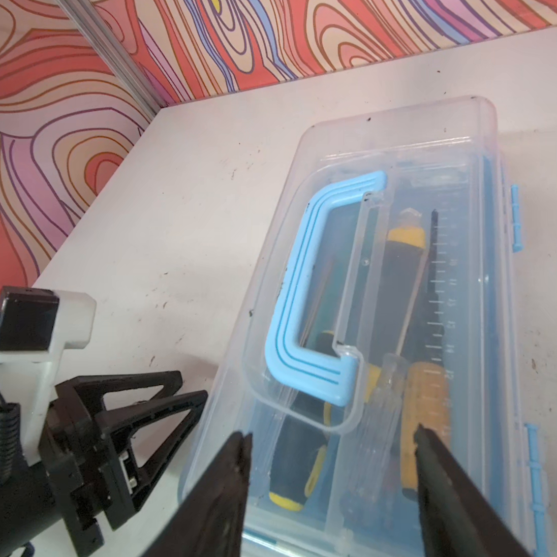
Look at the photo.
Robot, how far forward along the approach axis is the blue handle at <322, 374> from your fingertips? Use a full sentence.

The fingertips would come level with the blue handle at <322, 374> after a forward move of 7.1 cm.

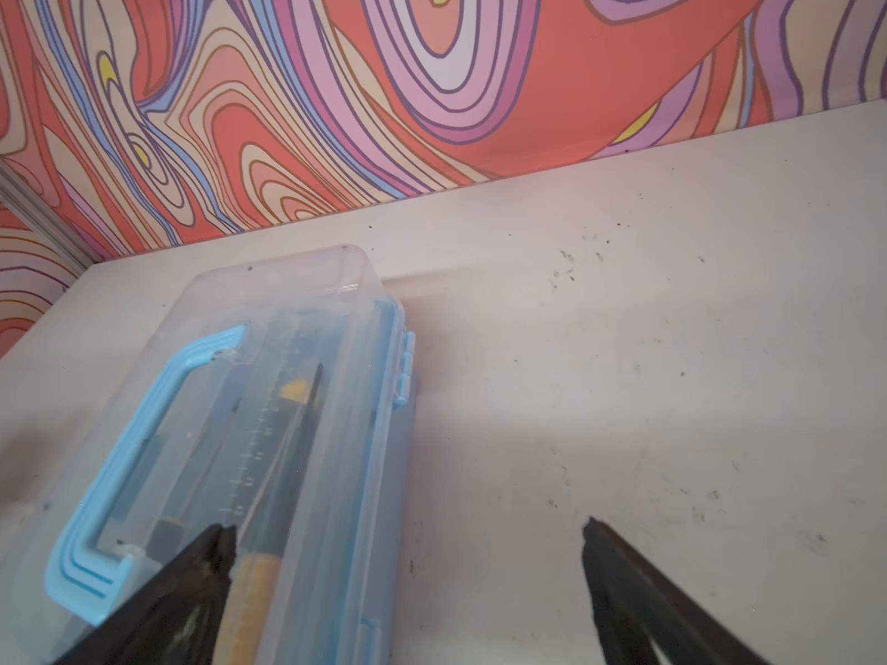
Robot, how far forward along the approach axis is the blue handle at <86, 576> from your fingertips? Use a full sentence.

The fingertips would come level with the blue handle at <86, 576> after a forward move of 3.1 cm.

